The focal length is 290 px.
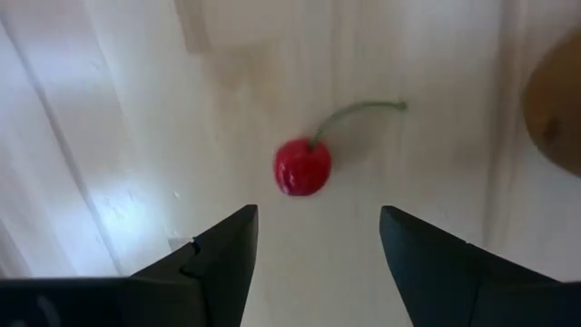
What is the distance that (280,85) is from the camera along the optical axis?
147mm

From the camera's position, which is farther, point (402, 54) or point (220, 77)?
point (220, 77)

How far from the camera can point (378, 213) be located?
156 mm

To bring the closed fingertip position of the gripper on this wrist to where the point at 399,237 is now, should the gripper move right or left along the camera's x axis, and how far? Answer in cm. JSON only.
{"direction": "right", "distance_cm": 2.3}

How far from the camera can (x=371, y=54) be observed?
13.1 cm

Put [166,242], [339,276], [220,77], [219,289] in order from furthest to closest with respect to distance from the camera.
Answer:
1. [166,242]
2. [339,276]
3. [220,77]
4. [219,289]

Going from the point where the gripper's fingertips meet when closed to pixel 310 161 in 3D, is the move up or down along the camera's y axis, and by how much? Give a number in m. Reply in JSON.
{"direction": "up", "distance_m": 0.022}

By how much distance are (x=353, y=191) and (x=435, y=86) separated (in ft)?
0.207

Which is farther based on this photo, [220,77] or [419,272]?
[220,77]

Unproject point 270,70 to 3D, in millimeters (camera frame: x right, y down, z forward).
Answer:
(-11, -48, 145)

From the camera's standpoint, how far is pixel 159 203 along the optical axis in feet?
0.635

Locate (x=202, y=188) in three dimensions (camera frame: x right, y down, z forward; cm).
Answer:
(-5.5, 1.3, 18.0)

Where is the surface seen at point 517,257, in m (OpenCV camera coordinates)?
(0.112, 0.045, 0.145)

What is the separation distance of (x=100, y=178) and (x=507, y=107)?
0.239 m

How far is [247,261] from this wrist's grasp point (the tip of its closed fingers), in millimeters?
33

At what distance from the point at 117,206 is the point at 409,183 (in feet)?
0.628

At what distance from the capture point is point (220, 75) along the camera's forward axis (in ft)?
0.502

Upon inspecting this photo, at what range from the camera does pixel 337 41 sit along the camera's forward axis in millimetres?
133

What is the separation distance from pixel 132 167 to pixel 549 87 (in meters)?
0.218

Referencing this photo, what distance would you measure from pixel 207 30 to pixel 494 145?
14.7 centimetres

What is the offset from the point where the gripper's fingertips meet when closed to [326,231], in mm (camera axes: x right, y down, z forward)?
(9, 18, 59)

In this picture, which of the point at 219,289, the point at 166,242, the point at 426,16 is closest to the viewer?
the point at 219,289

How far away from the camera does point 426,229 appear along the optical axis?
8.4 cm

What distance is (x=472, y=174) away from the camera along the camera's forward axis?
0.450ft

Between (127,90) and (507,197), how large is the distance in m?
0.209

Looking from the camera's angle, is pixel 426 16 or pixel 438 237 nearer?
pixel 438 237

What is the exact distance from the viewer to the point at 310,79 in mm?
142
